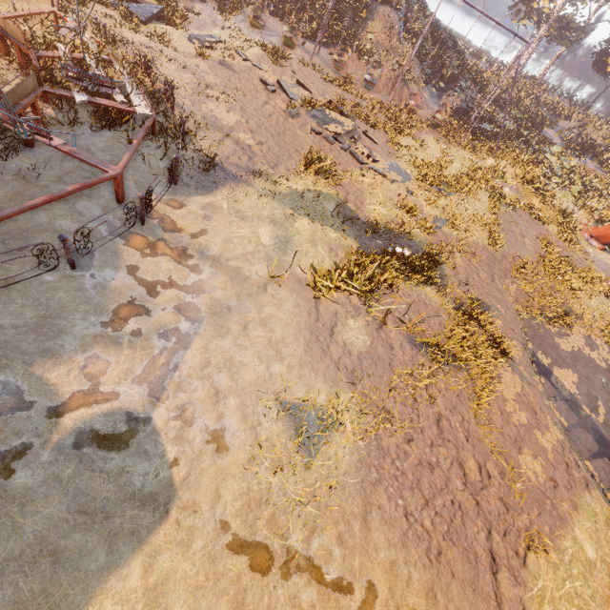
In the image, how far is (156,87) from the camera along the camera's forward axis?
35.5 ft

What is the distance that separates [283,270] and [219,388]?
149 inches

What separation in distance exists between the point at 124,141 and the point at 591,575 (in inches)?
638

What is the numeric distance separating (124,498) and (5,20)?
12667 mm

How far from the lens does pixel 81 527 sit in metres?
4.41

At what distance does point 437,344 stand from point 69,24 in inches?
565

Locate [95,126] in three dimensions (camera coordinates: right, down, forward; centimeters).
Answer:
(-606, -517, 883)

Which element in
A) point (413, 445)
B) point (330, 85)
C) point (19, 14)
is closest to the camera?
point (413, 445)

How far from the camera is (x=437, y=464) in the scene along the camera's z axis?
698 centimetres

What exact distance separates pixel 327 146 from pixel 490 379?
12.0 m

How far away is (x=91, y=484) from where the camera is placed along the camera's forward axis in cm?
471

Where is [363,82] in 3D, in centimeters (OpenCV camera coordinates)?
(416, -1579, 2164)

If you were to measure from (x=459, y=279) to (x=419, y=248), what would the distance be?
74.6 inches

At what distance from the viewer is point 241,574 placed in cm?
477

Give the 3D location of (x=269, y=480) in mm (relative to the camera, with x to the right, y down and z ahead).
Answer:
(-633, 3113, 5398)

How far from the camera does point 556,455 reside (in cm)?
853

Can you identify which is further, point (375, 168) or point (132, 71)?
point (375, 168)

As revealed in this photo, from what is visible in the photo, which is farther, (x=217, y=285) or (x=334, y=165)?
(x=334, y=165)

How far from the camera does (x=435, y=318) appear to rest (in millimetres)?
9875

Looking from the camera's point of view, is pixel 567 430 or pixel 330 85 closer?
pixel 567 430

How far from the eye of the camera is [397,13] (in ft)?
84.5

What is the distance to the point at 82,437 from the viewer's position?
197 inches

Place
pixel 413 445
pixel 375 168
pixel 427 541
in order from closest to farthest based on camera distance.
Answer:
pixel 427 541
pixel 413 445
pixel 375 168
